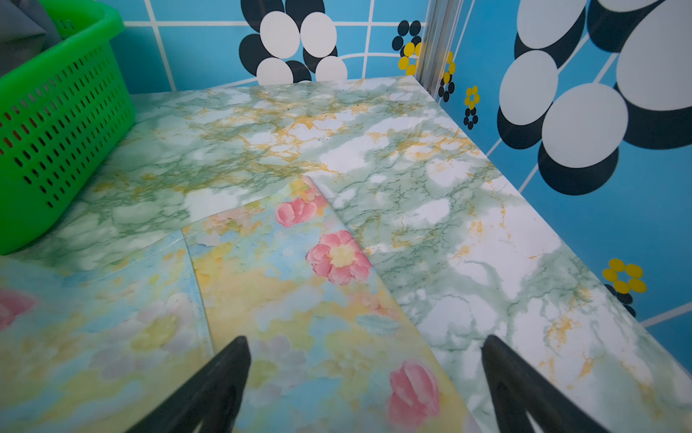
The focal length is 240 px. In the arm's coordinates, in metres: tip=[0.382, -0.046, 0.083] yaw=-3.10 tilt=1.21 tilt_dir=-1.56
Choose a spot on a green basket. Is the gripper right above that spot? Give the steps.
Green basket: at (85, 107)
Going straight down, the gripper lands at: (351, 386)
Gap right in the image ≈ -0.253 m
Gap up in the image ≈ 0.186 m
Image right, in the arm's axes = (cos(yaw), sin(yaw)) = (cos(-3.10), sin(-3.10)) = (-0.999, -0.042)
Image up, in the arm's axes = (-sin(yaw), cos(yaw)) = (0.042, -0.999)
Move = gap right * image right + gap up * image up = -0.253 * (-0.999, -0.042) + 0.186 * (0.042, -0.999) = (0.261, -0.175) m
New position = tip + move = (0.382, -0.046) + (0.261, -0.175) = (0.643, -0.221) m
Length of the move = sqrt(0.261^2 + (-0.175)^2) = 0.314 m
Lined up (within 0.02 m)? 0.314 >= 0.02, so no
